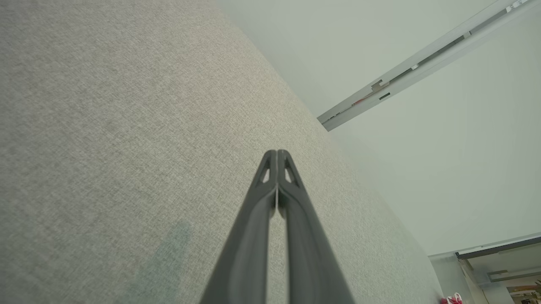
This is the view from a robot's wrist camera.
Work out how far the spot at <411, 179> is from the camera's viewpoint. Use cm. Round it. Reply in plain English.
It's about 81 centimetres away.

Work out how far the spot at <201, 112> is from the camera's viewpoint. Use cm. Round it. Reply in plain English.
It's about 21 centimetres away.

Work out how far the spot at <153, 268> is from the camera's viewpoint. Use cm. Round it. Reply in plain English.
It's about 13 centimetres away.

Work out how far the spot at <212, 70> is from the camera's viewpoint. Use cm. Round it. Reply in plain English.
It's about 25 centimetres away.

Work out how far the spot at <146, 108> is from the camera's viewpoint. Use cm. Round it. Reply in plain English.
It's about 17 centimetres away.

